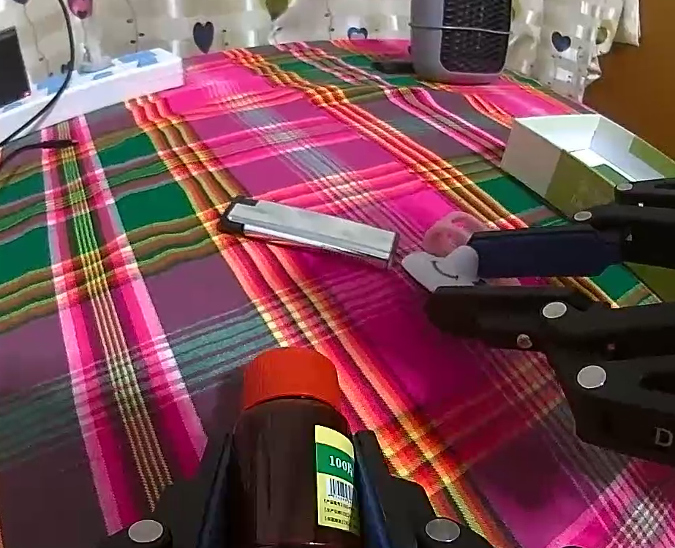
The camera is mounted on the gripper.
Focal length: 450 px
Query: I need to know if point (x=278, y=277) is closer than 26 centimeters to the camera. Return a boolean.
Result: true
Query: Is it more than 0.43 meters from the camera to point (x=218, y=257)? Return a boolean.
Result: false
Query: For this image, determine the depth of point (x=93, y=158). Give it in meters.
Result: 0.255 meters from the camera.
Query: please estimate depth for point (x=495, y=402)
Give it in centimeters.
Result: 14.8 centimeters from the camera.
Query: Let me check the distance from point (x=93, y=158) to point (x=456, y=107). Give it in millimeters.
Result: approx 294 millimeters
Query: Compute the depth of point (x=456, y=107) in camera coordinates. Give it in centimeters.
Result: 37.0 centimeters.
